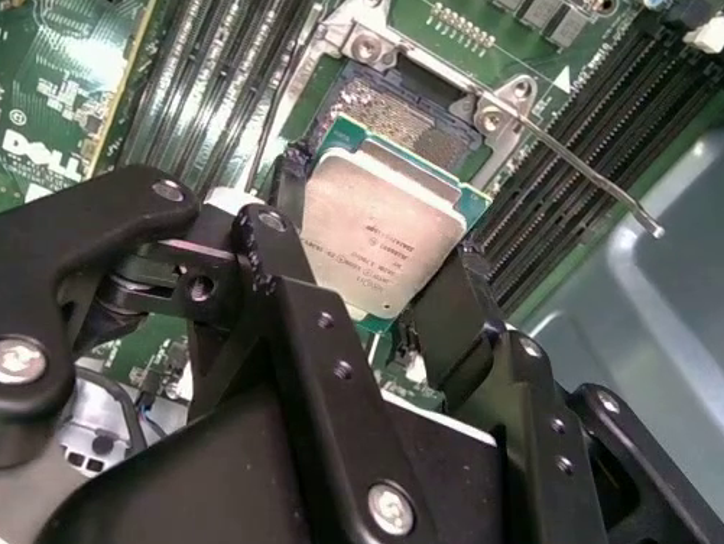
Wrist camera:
Seen from the camera, the spot at pixel (620, 64) lies at a depth of 179mm.
Along the camera's viewing axis, the spot at pixel (406, 337) is 231mm out.
The spot at pixel (269, 528) is at a depth of 61mm.
Straight-line distance, the spot at pixel (603, 259) to the spot at pixel (406, 337): 79mm.
The spot at pixel (603, 259) sits 217mm from the camera.
